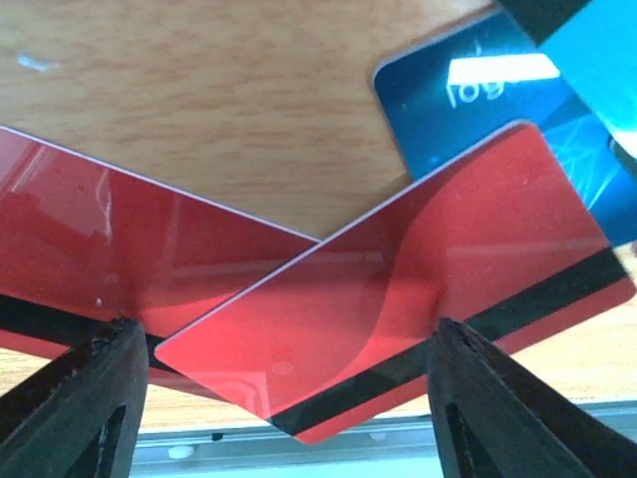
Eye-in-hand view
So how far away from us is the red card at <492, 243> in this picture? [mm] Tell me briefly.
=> 88 millimetres.
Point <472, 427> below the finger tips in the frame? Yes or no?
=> Yes.
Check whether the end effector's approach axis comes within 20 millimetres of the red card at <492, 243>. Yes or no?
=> No.
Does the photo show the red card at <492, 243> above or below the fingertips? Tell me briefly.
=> In the photo, the red card at <492, 243> is above the fingertips.
